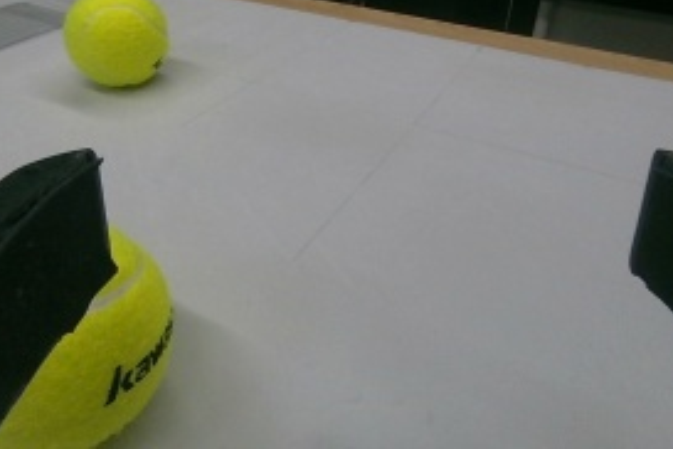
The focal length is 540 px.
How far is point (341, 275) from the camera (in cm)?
22.1
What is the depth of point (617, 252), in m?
0.24
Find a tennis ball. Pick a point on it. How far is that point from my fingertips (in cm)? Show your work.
Where the fingertips would meet: pixel (366, 184), depth ≈ 11.2 cm
Tennis ball: pixel (117, 35), depth ≈ 33.0 cm
Forward = object depth − fingertip depth = 33.0 − 11.2 = 21.8 cm
Right of the fingertips ≈ -13.7 cm
Down from the fingertips ≈ -7.9 cm
Total distance = √(forward² + right² + down²) = √(21.8² + (-13.7)² + (-7.9)²) = 26.9 cm
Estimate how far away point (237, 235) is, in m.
0.24
